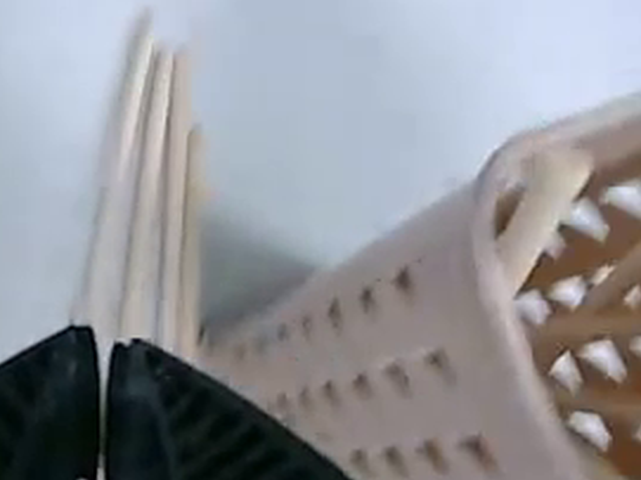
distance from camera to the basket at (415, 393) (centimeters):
19.9
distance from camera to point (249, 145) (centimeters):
33.3
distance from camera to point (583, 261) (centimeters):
25.3
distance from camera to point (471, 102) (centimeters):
37.0
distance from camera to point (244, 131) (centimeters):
33.4
